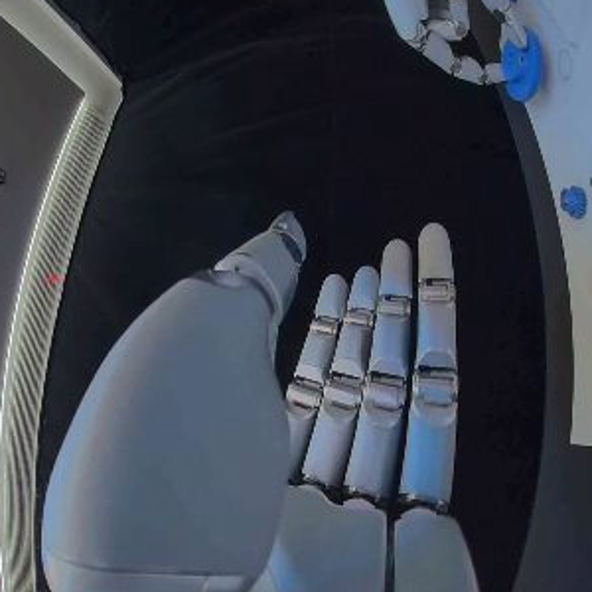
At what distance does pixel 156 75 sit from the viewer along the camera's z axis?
120.9 cm

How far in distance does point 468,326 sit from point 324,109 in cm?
68.1

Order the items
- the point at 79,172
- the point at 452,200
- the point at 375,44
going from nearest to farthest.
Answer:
the point at 452,200
the point at 375,44
the point at 79,172

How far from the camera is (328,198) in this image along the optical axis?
2.481 feet

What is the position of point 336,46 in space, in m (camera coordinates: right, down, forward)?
(0.193, -0.790, 0.913)

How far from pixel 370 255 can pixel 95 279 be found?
1.089 m

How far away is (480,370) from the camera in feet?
1.681

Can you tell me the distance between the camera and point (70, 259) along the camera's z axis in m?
1.053

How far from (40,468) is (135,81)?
187.7 centimetres

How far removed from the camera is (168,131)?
3.408 feet

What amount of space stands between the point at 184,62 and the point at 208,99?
1.340ft

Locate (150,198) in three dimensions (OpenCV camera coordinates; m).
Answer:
(-0.575, -0.333, 0.964)

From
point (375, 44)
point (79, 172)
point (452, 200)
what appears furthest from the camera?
point (79, 172)

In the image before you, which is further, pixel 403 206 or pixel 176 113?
pixel 176 113

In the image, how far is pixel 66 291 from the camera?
39.81 inches

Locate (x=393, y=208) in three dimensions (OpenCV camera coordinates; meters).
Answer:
(0.267, -0.190, 0.703)

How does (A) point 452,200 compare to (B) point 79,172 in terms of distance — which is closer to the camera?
(A) point 452,200

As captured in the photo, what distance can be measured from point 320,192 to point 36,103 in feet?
5.190

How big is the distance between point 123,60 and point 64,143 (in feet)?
1.813

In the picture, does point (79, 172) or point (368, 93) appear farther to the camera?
point (79, 172)

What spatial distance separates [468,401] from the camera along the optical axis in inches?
19.67

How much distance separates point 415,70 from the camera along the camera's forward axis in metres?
0.802

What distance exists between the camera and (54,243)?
3.281ft
